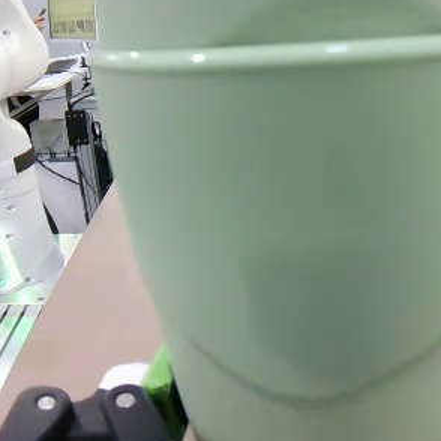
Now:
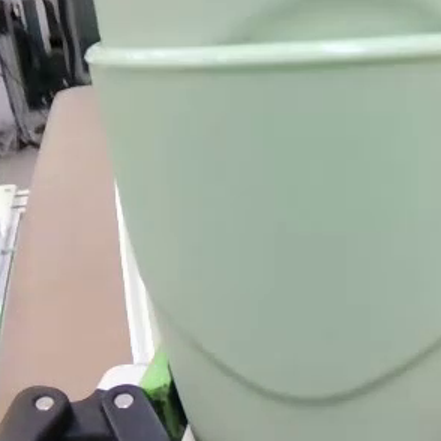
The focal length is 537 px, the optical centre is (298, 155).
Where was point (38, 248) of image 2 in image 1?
[96, 245]
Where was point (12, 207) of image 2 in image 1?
[77, 249]
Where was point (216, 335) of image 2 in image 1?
on the gripper
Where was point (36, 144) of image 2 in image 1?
hidden
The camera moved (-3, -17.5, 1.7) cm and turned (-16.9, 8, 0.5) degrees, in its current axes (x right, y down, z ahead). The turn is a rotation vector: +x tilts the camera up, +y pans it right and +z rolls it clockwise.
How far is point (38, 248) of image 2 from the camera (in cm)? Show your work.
Same point in image 1: (96, 245)
Lens distortion: too large to triangulate
Estimated depth ≈ 57.0 cm
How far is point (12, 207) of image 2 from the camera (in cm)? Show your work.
Same point in image 1: (77, 249)
Lens distortion: too large to triangulate
Estimated depth ≈ 82.2 cm
